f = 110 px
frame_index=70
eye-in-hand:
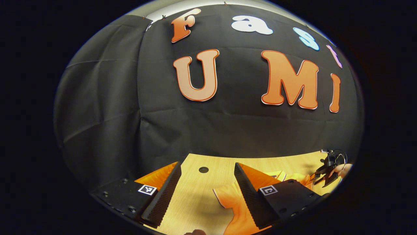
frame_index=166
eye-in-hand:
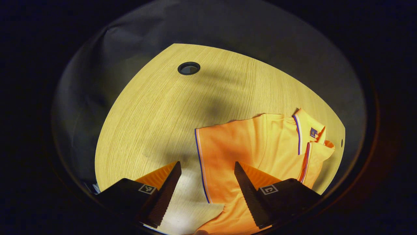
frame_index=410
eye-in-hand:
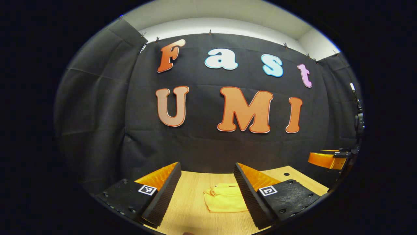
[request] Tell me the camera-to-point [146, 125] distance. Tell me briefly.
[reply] I'd say 73.3 centimeters.
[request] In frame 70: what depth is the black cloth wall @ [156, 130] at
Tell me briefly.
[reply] It's 66.5 centimeters away.
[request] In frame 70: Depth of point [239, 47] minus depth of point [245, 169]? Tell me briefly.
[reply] It's 25.7 centimeters farther away.
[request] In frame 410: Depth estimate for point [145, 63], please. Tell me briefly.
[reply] 68.7 centimeters from the camera.
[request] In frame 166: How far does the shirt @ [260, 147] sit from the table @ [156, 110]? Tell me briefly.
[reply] 22.1 centimeters or so.
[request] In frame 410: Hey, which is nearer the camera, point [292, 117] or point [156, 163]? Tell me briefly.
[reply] point [292, 117]
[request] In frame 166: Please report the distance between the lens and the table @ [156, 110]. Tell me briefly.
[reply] Approximately 19.2 centimeters.
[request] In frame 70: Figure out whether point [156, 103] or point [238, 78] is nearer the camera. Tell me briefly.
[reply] The nearer one is point [238, 78].
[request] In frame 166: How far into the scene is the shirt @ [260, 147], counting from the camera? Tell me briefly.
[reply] Looks like 17.7 centimeters.
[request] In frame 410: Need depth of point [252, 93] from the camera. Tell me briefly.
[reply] About 63.0 centimeters from the camera.
